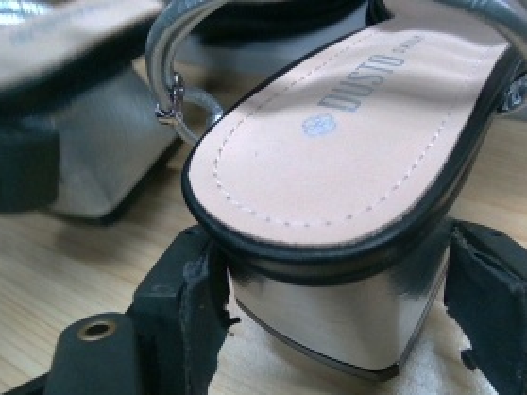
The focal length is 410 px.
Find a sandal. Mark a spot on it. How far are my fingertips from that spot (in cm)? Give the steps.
Where the fingertips would meet: at (335, 257), depth ≈ 11.2 cm
Sandal: at (327, 171), depth ≈ 6.9 cm
Ahead = object depth - fingertip depth = 6.9 - 11.2 = -4.3 cm
Right of the fingertips ≈ -0.5 cm
Down from the fingertips ≈ -1.8 cm
Straight-line distance = √(ahead² + right² + down²) = √((-4.3)² + (-0.5)² + (-1.8)²) = 4.7 cm
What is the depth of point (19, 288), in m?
0.164
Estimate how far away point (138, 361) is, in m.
0.056
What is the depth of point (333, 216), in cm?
6.3
